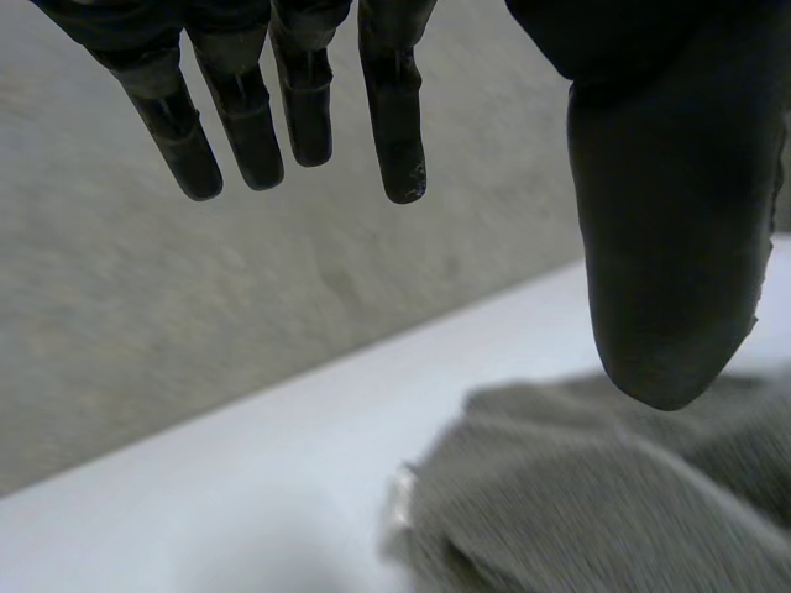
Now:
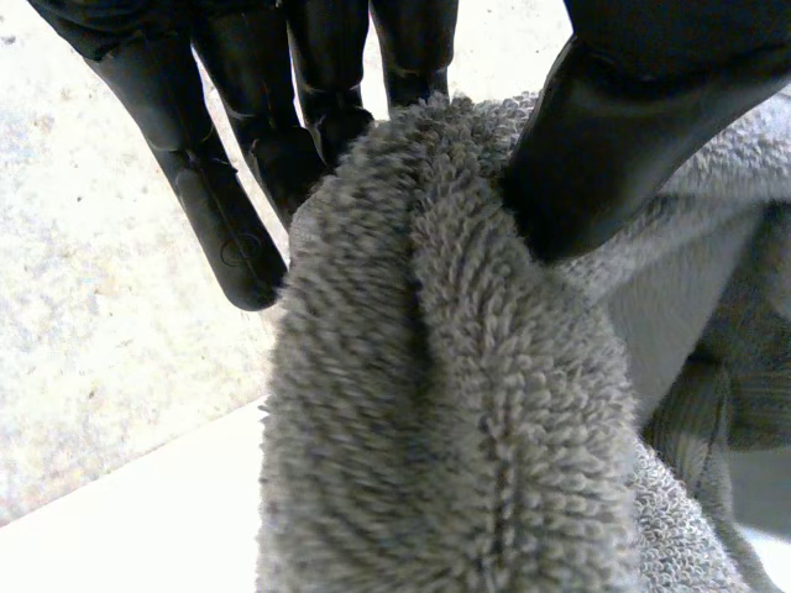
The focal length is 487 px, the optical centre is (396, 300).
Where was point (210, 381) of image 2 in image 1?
[267, 343]
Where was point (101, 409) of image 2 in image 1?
[161, 363]
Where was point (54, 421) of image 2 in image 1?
[116, 371]
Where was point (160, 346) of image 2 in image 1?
[220, 304]
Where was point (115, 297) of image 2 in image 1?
[180, 250]
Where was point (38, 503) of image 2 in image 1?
[98, 449]
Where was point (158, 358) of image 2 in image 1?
[218, 316]
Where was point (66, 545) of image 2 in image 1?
[123, 493]
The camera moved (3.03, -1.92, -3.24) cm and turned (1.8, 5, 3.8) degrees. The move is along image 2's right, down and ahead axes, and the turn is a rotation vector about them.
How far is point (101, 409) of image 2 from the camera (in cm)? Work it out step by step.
In image 1: (161, 363)
Lens distortion: small
Without the rotation = (161, 363) rotated by (-1.8, -5, -3.8) degrees = (110, 400)
Shift in x = 110 − 101 = 9 px, too small to triangulate
Estimated depth ≈ 57.6 cm
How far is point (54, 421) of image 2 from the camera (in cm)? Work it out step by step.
In image 1: (116, 371)
Lens distortion: small
Without the rotation = (116, 371) rotated by (-1.8, -5, -3.8) degrees = (61, 412)
Shift in y = 412 − 421 = -9 px, too small to triangulate
Estimated depth ≈ 55.2 cm
